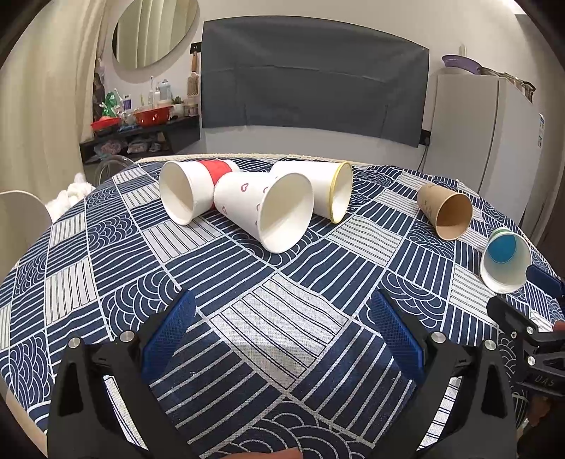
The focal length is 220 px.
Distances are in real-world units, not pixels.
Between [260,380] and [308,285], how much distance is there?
0.087 meters

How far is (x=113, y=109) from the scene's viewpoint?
0.806 meters

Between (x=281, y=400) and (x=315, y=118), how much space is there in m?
1.060

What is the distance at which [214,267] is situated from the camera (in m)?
0.182

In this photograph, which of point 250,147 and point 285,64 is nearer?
point 285,64

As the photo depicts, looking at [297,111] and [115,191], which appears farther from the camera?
[297,111]

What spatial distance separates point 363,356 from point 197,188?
20.8cm

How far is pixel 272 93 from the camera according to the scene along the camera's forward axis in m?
0.876

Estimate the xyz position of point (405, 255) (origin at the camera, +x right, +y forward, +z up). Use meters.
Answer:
(0.135, 0.209, -0.028)

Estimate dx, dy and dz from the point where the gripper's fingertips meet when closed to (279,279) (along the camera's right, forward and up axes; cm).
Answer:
(-0.2, 4.6, -0.6)

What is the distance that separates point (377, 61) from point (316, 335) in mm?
1164

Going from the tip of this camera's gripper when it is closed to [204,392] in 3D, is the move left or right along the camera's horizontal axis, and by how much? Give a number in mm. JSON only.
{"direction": "left", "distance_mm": 44}

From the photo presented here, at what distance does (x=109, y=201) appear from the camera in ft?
0.904

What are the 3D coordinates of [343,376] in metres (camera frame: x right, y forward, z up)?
(0.038, 0.107, -0.089)

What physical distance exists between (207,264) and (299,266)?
0.082 m

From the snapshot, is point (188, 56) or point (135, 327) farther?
point (188, 56)

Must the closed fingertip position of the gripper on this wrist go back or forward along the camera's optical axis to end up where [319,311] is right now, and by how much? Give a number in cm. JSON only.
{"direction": "forward", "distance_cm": 2.0}

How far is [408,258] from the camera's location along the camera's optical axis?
0.206m

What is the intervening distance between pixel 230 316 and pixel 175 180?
173mm

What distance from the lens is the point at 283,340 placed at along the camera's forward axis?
0.129 metres

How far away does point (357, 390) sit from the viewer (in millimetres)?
98

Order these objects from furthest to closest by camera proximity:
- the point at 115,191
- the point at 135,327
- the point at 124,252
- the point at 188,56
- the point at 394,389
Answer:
the point at 188,56 → the point at 115,191 → the point at 124,252 → the point at 135,327 → the point at 394,389

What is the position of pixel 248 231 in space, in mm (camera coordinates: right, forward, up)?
(-31, 197, -1)

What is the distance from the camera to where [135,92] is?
806 millimetres

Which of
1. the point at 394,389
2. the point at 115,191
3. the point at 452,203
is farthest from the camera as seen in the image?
the point at 115,191

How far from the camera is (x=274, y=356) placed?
0.120m

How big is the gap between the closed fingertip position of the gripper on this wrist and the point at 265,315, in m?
0.032
